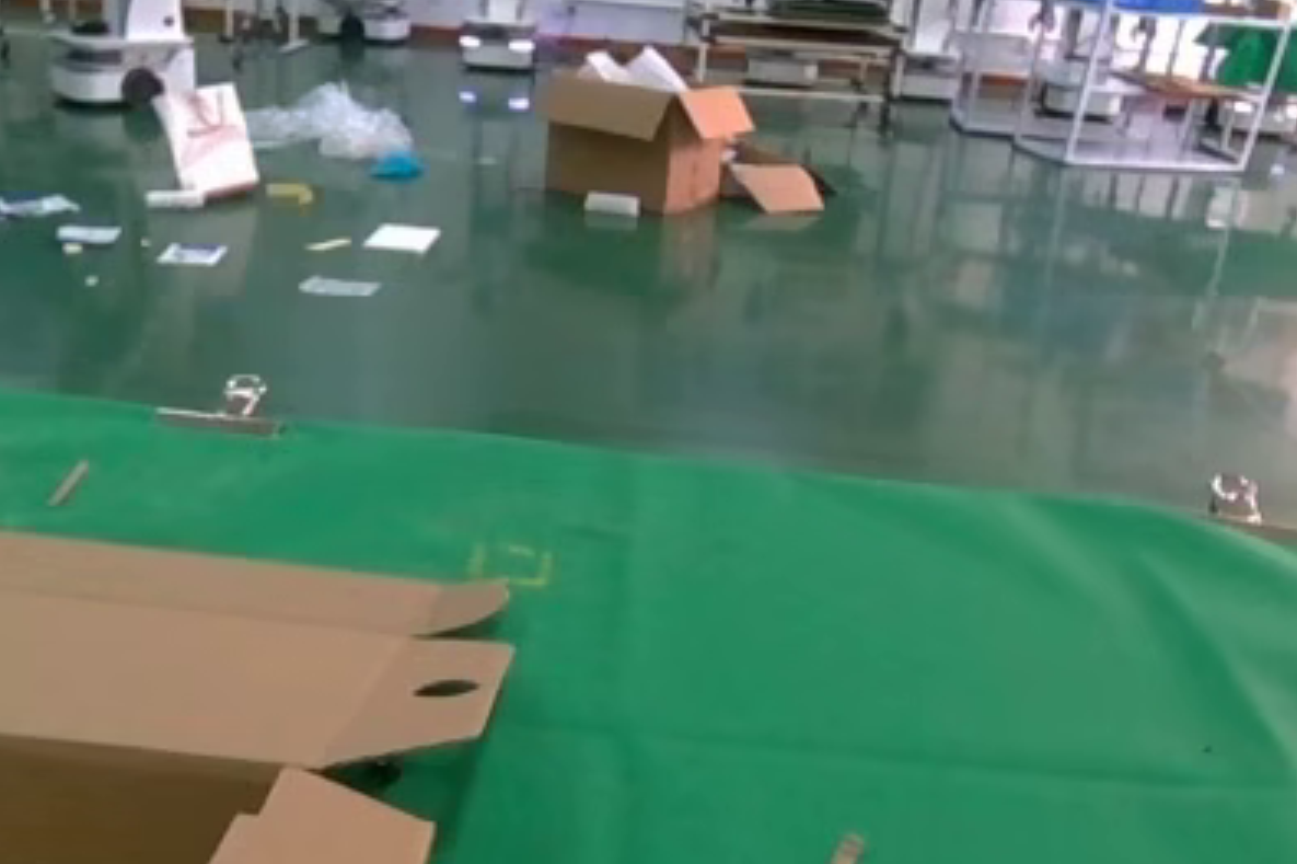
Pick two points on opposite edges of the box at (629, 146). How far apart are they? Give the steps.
Actual size ~ 54.1 cm
Endpoints: (549, 139), (719, 154)
Apparent size = sqrt((719 - 549)**2 + (154 - 139)**2) = 171 px
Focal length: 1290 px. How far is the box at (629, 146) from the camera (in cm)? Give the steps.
Distance = focal length * actual size / apparent size = 1290 * 54.1 / 171 = 408.1 cm
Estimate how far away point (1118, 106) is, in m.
5.192
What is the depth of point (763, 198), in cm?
413.4
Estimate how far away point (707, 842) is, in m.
0.457
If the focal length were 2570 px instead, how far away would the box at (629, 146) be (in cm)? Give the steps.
Distance = focal length * actual size / apparent size = 2570 * 54.1 / 171 = 813.1 cm
